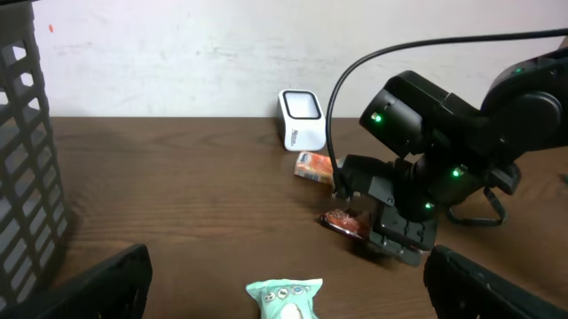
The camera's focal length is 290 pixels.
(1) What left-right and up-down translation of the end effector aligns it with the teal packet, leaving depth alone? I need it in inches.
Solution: left 0.1; down 7.6
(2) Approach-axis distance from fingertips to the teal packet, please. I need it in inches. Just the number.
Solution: 5.5
